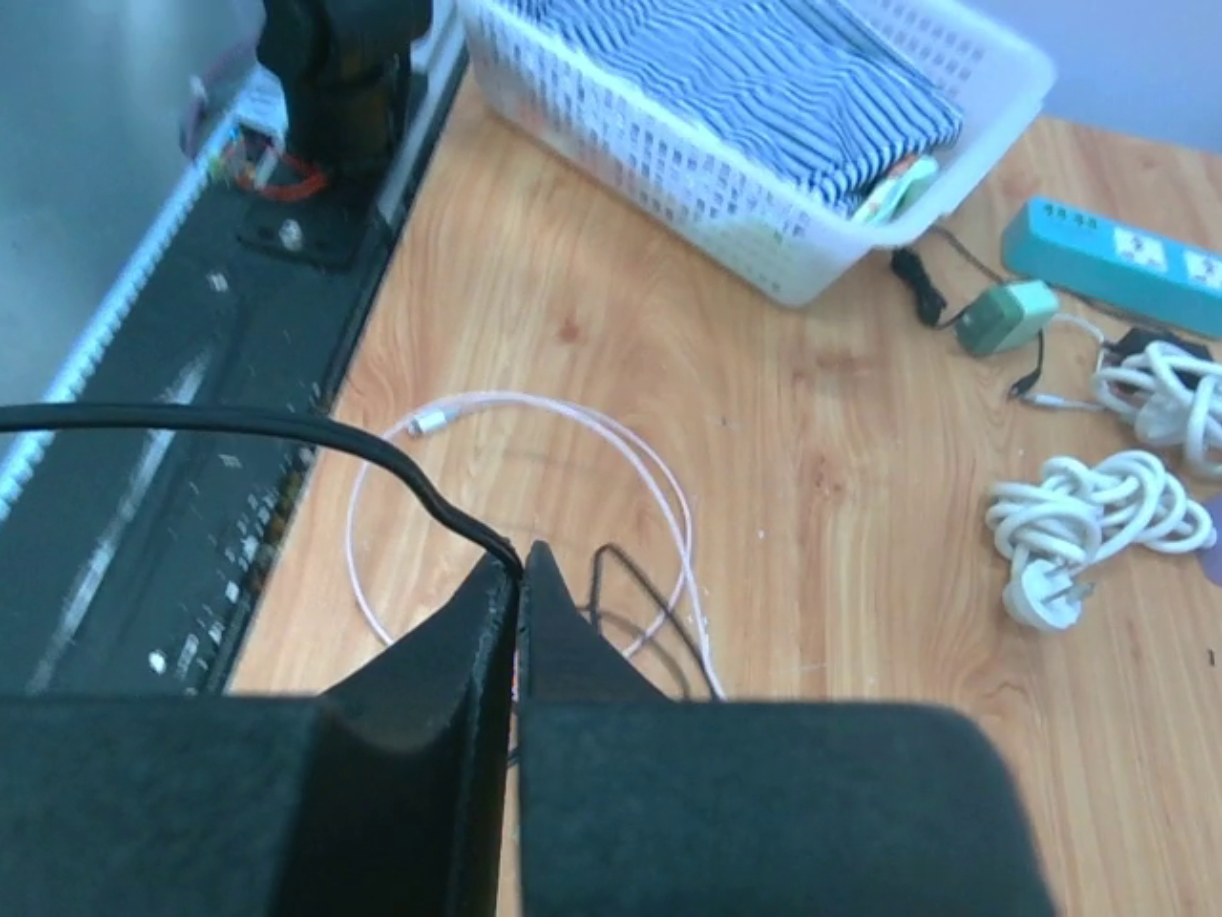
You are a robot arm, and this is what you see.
**Is the plug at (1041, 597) less wide than 0.016m? True or false?**
false

**Tell me which way the plug should move sideways to be centred in the frame.**
left

